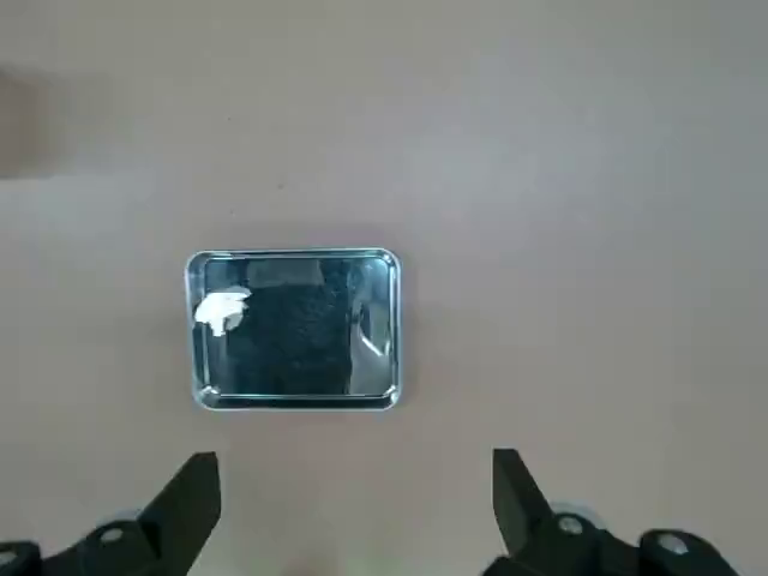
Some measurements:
Lining my fingers up with the metal tray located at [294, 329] takes a sideways move of 0.108 m left.
The fingertips would draw even with the metal tray after a forward move of 0.431 m.
